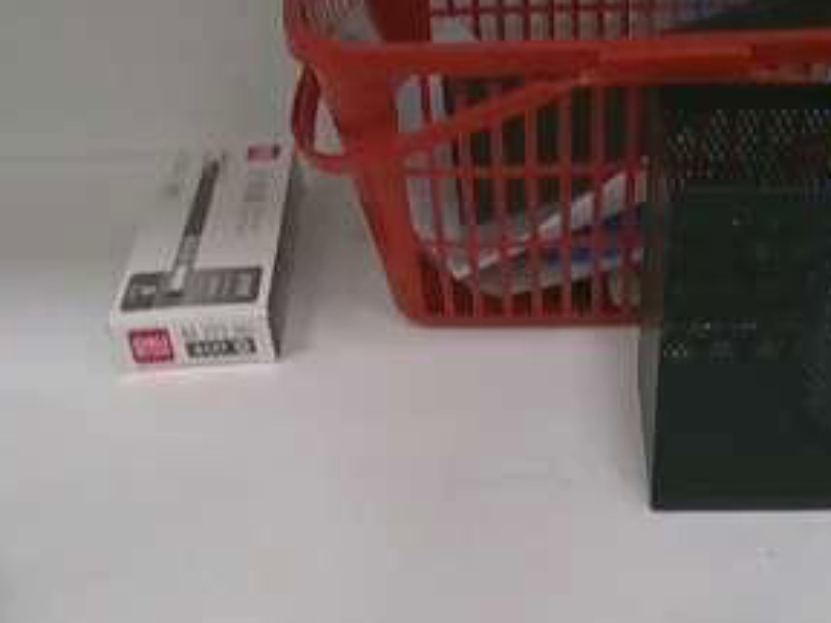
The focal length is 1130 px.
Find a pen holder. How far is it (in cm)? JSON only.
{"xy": [786, 281], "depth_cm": 29.9}
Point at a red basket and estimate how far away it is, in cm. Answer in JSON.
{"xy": [460, 139], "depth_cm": 36.6}
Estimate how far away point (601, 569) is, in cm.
33.6
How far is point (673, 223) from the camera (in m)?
0.29
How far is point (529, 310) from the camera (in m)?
0.43
